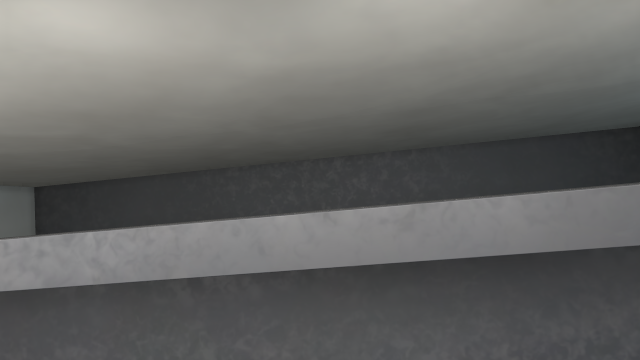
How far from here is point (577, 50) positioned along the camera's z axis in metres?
0.85

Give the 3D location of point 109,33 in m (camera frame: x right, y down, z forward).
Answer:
(-0.343, -0.239, 0.591)

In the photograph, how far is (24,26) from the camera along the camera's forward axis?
1.802 feet

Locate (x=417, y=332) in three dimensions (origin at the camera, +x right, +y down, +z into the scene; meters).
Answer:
(0.272, 0.425, 1.009)

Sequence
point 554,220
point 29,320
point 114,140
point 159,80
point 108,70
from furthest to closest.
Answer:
point 114,140, point 29,320, point 159,80, point 108,70, point 554,220

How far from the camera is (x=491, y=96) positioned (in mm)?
1186

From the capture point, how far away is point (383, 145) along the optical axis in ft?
6.62

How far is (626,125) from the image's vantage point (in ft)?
6.79

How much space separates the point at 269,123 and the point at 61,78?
64.4cm

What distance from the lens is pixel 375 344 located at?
1018 mm

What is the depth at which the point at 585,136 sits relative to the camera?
2.17 metres

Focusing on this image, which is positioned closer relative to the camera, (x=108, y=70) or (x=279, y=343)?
(x=108, y=70)

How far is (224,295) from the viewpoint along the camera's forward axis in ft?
3.51

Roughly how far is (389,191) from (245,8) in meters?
1.83

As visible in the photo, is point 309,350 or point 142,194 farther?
point 142,194

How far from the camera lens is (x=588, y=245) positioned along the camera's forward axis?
0.60 meters

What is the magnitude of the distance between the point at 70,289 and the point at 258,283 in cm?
59.3

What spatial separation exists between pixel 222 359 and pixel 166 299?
0.797 feet

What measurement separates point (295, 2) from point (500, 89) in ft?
2.69

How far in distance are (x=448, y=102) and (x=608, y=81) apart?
18.86 inches

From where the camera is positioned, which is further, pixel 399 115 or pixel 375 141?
pixel 375 141

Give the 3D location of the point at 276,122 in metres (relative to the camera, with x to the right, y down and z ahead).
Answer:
(-0.154, -0.203, 1.281)

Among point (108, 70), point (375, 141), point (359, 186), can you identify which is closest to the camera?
point (108, 70)
